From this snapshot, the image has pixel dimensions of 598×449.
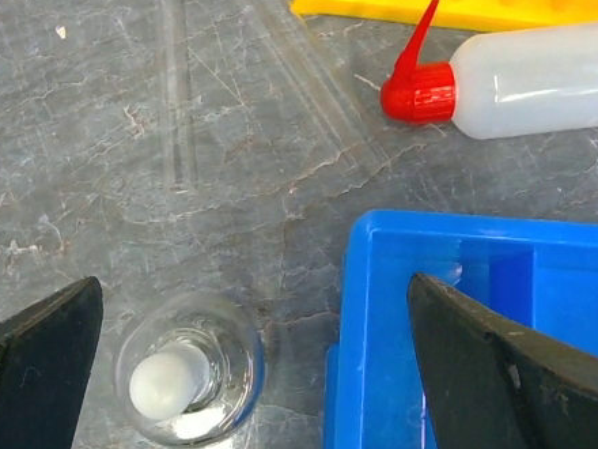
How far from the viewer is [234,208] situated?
0.330m

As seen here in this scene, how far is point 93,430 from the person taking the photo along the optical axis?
30.4 centimetres

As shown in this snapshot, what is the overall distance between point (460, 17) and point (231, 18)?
14.8 cm

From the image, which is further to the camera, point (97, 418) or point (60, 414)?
point (97, 418)

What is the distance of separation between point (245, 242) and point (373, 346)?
0.097 meters

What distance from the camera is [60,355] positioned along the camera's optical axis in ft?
0.374

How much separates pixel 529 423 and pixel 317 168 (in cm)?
25.9

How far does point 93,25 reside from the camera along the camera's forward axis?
0.351 m

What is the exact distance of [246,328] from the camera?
11.33 inches

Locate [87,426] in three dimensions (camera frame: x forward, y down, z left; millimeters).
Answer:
(305, 119, 125)

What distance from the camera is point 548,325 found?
315mm

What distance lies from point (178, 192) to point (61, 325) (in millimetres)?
222

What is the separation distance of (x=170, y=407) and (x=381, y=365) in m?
0.140

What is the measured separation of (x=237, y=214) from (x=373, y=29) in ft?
0.498

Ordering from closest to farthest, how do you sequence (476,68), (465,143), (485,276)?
1. (476,68)
2. (485,276)
3. (465,143)

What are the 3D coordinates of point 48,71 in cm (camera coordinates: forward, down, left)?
(34.5, -10.3, 16.9)

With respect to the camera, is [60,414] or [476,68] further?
[476,68]

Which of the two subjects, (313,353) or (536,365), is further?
(313,353)

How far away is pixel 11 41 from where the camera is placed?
349 mm

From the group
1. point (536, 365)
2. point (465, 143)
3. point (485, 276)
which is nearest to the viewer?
point (536, 365)

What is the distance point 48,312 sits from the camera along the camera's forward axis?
0.110 metres

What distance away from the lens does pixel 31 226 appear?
1.070ft

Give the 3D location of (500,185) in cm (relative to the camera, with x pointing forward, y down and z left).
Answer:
(33.5, -2.4, -12.3)
